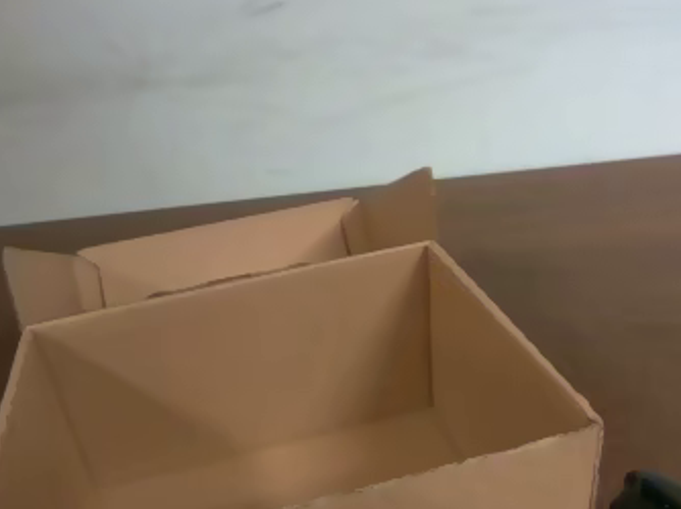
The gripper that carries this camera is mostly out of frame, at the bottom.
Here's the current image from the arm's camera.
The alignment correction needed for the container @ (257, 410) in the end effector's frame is 22 mm left and 139 mm down.
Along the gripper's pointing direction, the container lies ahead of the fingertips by 199 mm.
